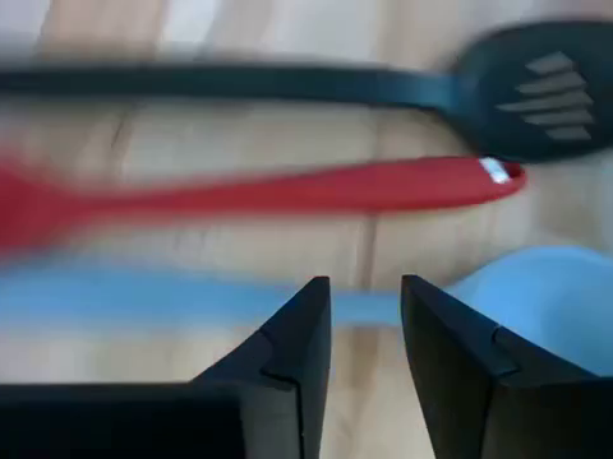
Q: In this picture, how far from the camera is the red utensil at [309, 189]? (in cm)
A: 16.0 cm
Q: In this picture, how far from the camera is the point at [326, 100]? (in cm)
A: 17.1 cm
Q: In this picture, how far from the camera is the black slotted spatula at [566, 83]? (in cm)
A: 18.8 cm
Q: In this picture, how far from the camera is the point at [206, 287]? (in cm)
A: 15.2 cm
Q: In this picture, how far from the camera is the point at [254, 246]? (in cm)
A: 16.6 cm
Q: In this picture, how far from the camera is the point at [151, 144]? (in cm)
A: 17.0 cm
